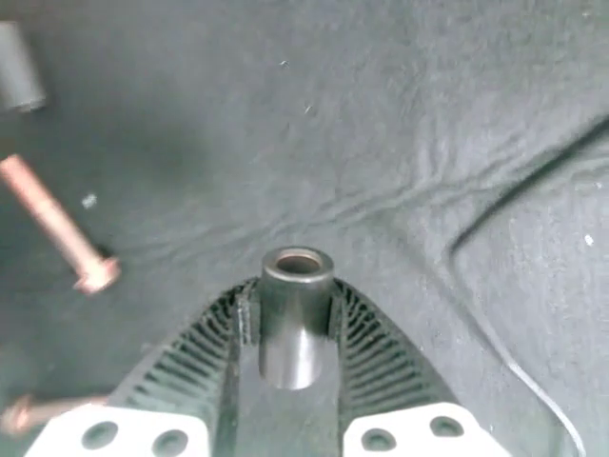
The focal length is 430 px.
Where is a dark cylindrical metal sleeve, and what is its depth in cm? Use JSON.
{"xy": [297, 280], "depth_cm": 11.1}
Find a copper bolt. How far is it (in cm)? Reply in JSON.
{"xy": [98, 271], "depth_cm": 21.6}
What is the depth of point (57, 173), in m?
0.22
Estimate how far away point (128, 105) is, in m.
0.21
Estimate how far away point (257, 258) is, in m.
0.22
